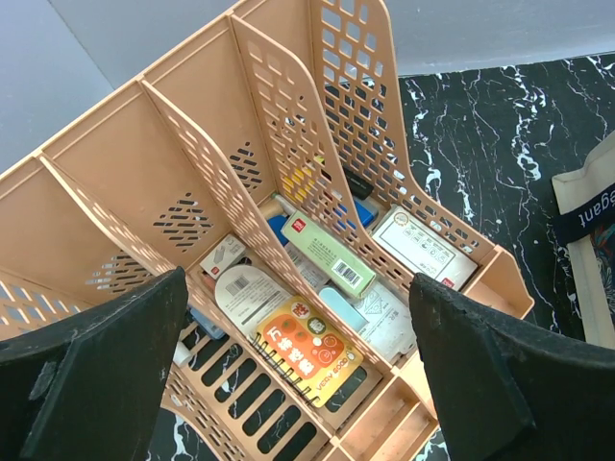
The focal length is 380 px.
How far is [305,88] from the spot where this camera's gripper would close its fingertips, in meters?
0.165

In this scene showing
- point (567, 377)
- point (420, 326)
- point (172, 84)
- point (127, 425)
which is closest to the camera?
point (567, 377)

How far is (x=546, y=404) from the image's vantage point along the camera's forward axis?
2.56 inches

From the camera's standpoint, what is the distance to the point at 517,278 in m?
0.385

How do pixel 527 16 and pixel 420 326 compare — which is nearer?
pixel 420 326

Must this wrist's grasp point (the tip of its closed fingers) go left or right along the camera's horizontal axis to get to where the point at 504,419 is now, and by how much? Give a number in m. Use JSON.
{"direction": "right", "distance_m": 0.045}

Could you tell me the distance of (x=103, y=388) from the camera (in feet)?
0.290

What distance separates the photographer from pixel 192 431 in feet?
1.347

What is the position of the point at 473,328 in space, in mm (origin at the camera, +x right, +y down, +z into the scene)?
(43, 24, 93)

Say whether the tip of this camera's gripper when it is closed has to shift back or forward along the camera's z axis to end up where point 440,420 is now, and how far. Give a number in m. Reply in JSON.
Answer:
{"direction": "back", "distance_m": 0.034}

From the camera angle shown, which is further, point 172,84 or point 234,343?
point 234,343

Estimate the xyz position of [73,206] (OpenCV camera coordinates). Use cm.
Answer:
(-16.7, -1.9, 27.4)

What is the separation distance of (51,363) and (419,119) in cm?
56.0

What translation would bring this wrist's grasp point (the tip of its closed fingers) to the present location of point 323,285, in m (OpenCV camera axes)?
(0.027, 0.038, 0.261)

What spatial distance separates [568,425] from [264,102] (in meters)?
0.318

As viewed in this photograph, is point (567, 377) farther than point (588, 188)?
No

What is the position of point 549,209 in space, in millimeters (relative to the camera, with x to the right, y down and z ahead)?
(318, -30, 476)

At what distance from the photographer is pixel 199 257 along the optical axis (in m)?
0.469

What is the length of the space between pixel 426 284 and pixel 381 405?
310 millimetres

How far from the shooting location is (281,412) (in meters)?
0.407

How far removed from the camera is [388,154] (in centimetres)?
39.9

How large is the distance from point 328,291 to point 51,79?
0.428 m

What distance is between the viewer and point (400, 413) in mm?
372

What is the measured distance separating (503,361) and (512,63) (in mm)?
637

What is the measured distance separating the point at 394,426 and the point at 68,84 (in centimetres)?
56.4

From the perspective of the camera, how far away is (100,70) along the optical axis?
0.556 meters

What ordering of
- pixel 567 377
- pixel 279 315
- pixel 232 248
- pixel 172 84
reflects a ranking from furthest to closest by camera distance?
pixel 232 248 > pixel 279 315 > pixel 172 84 > pixel 567 377
